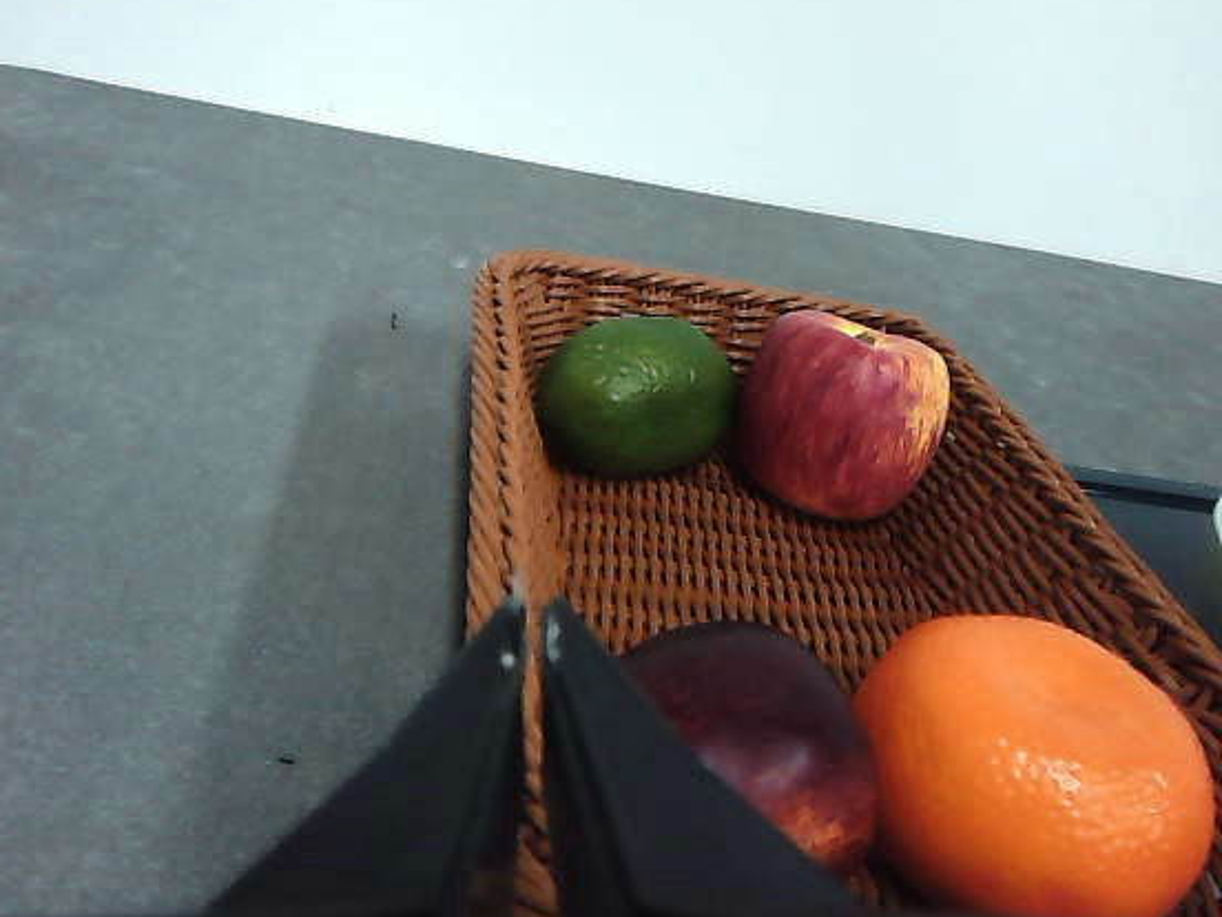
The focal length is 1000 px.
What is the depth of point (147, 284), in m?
0.46
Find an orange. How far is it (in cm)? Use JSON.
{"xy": [1041, 778], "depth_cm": 20.9}
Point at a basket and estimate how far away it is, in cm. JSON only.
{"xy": [997, 534], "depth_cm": 33.5}
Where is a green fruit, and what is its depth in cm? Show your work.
Location: (638, 386)
Endpoints: (635, 317), (635, 475)
Apparent size = 475 - 317 = 158 px
Real size ~ 5.6 cm
Depth = focal length * real size / apparent size = 1000 * 5.6 / 158 = 35.4 cm
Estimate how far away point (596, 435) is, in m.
0.34
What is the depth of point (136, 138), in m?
0.61
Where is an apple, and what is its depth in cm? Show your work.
Location: (846, 402)
Endpoints: (742, 389), (935, 448)
Apparent size = sqrt((935 - 742)**2 + (448 - 389)**2) = 202 px
Real size ~ 6.8 cm
Depth = focal length * real size / apparent size = 1000 * 6.8 / 202 = 33.7 cm
